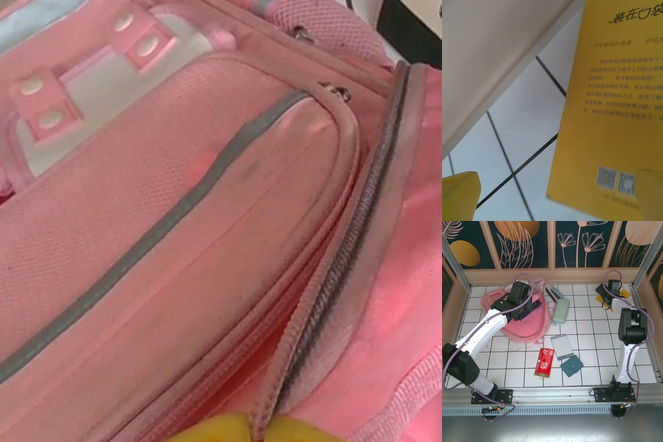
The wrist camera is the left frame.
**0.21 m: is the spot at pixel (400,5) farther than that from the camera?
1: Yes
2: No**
1: Yes

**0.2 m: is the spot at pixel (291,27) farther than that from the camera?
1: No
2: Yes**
2: Yes

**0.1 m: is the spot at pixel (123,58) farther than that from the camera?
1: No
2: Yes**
2: Yes

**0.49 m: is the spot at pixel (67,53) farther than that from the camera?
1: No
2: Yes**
1: No

